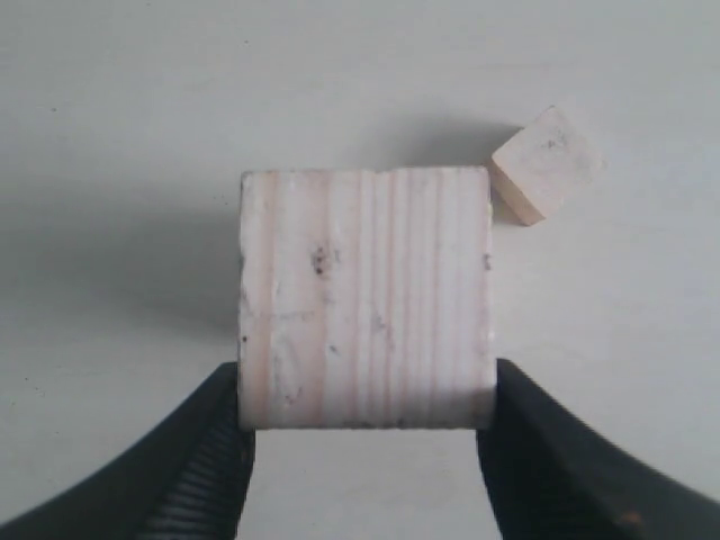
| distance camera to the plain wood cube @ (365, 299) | 9.9 cm. |
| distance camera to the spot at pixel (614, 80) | 29.5 cm. |
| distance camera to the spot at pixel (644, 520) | 6.1 cm. |
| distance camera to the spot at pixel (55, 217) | 32.0 cm. |
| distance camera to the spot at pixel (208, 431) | 8.5 cm. |
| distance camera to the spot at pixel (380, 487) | 8.8 cm. |
